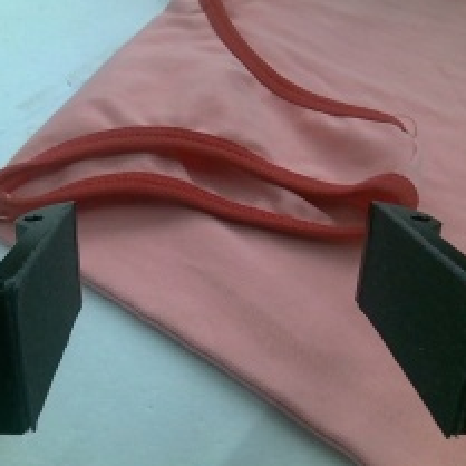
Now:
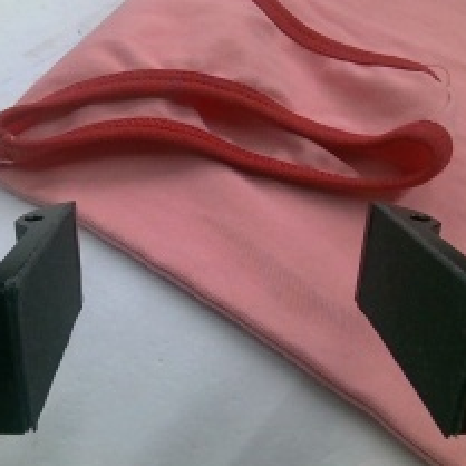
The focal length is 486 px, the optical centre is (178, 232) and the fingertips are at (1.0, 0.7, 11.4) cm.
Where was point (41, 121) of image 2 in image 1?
[34, 177]
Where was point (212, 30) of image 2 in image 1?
[195, 86]
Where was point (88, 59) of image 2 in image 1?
[78, 116]
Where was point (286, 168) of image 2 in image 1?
[266, 217]
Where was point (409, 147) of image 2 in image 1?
[379, 197]
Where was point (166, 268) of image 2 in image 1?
[154, 317]
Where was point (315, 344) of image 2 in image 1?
[294, 388]
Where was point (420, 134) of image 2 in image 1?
[388, 187]
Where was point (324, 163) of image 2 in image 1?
[302, 212]
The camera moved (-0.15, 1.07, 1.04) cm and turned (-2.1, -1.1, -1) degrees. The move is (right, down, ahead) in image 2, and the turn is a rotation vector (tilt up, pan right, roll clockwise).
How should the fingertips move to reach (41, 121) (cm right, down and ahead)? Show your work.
Match in image 1: (34, 177)
Lens distortion: small
With the camera's turn undone = (34, 177) rotated by (2.1, 1.1, 1) degrees = (45, 157)
Disparity in y = 157 − 121 = 36 px
Pixels from centre = 157 − 232 = -75 px
Depth = (focal length × move down − pixels from centre × move ahead) / disparity = (486 × 1.07 − (-75) × 1.04) / 36 = (520.02 − (-78)) / 36 = 598.02 / 36 = 16.6 cm
Right of the camera = (x − centre x) × depth / focal length = (41 − 178) × 16.6 / 486 = -4.7 cm
Down from the camera = (y − centre y) × depth / focal length = (121 − 232) × 16.6 / 486 = -3.8 cm
From the fingertips = (right, down, depth) − fingertips = (-4.7, -3.8, 16.6) − (1.0, 0.7, 11.4) = (-5.7, -4.5, 5.2) cm
If I closed now, would that point be between the fingertips? no
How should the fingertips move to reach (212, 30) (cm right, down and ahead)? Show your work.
Match in image 1: (195, 86)
Lens distortion: small
With the camera's turn undone = (195, 86) rotated by (2.1, 1.1, 1) degrees = (207, 67)
Disparity in y = 67 − 30 = 37 px
Pixels from centre = 67 − 232 = -165 px
Depth = (focal length × move down − pixels from centre × move ahead) / disparity = (486 × 1.07 − (-165) × 1.04) / 37 = (520.02 − (-171.6)) / 37 = 691.62 / 37 = 18.7 cm
Right of the camera = (x − centre x) × depth / focal length = (212 − 178) × 18.7 / 486 = 1.3 cm
Down from the camera = (y − centre y) × depth / focal length = (30 − 232) × 18.7 / 486 = -7.8 cm
From the fingertips = (right, down, depth) − fingertips = (1.3, -7.8, 18.7) − (1.0, 0.7, 11.4) = (0.3, -8.5, 7.3) cm
If I closed now, would that point be between the fingertips? no
